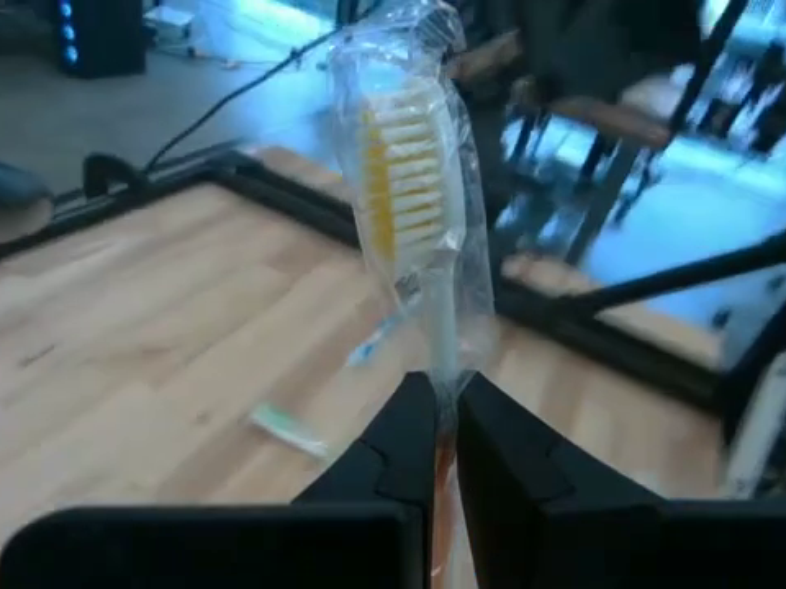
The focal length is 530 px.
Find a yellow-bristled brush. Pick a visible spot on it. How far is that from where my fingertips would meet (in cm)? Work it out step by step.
Where the fingertips would meet: at (447, 392), depth ~ 11.0 cm
Yellow-bristled brush: at (411, 198), depth ~ 10.8 cm
Ahead = object depth - fingertip depth = 10.8 - 11.0 = -0.2 cm
Right of the fingertips ~ -0.7 cm
Down from the fingertips ~ -3.9 cm
Distance = sqrt(ahead**2 + right**2 + down**2) = sqrt((-0.2)**2 + (-0.7)**2 + (-3.9)**2) = 4.0 cm
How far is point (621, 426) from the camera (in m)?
0.536
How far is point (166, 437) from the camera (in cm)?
41.7
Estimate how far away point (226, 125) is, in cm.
308.8
